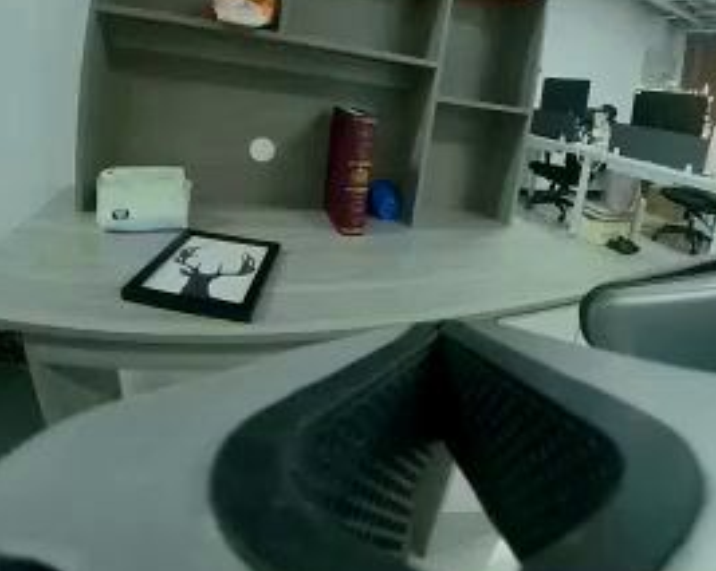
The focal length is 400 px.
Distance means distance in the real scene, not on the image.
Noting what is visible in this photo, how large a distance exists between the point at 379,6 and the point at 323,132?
11.67 inches

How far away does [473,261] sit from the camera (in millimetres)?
702

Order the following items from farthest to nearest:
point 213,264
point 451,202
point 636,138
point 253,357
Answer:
point 636,138 → point 451,202 → point 213,264 → point 253,357

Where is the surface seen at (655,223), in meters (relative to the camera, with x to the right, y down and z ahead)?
(2.779, -0.399, 3.224)

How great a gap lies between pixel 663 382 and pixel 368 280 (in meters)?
0.538

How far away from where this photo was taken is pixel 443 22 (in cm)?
63.2

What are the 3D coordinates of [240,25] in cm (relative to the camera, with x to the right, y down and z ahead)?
(-20.2, -39.0, 54.1)

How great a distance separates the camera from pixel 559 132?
277.9 cm

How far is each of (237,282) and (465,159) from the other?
634mm

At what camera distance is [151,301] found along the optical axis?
0.465m

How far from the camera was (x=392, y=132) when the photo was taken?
829 millimetres

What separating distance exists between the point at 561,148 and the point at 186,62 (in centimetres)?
271.5

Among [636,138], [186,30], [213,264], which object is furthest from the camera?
[636,138]

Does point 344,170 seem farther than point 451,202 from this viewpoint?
No

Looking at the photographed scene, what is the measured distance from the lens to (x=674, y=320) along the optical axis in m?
0.104

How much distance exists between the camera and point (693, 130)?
189.9 cm

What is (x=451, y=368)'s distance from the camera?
11.3 cm

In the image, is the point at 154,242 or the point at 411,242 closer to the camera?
the point at 154,242

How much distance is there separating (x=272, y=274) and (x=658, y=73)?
5.253 metres

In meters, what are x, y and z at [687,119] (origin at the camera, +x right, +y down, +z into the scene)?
(2.106, -0.907, 1.913)

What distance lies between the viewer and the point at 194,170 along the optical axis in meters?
0.769

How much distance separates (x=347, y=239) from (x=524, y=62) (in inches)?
22.10

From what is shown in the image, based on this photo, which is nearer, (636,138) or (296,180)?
(296,180)
